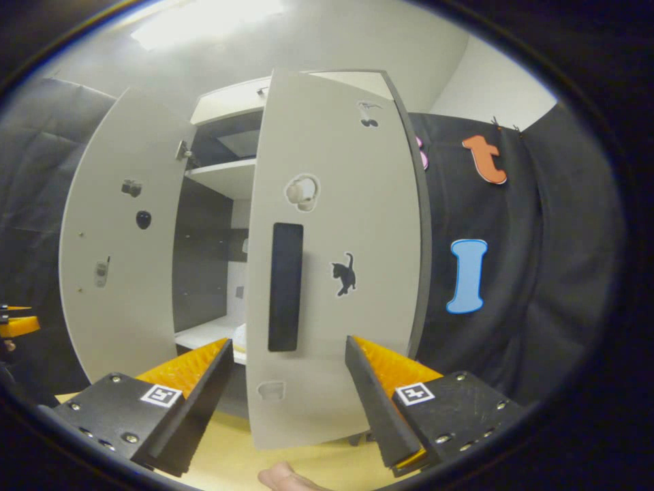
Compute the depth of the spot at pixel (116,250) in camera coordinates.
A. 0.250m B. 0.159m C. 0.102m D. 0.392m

A

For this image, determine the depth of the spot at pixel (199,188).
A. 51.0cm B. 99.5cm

A

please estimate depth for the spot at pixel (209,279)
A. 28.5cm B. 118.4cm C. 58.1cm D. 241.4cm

C

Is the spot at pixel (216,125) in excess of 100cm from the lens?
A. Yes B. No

B

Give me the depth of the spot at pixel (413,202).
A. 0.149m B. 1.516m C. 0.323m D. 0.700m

C

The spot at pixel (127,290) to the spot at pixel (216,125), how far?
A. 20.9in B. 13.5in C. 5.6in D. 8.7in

A

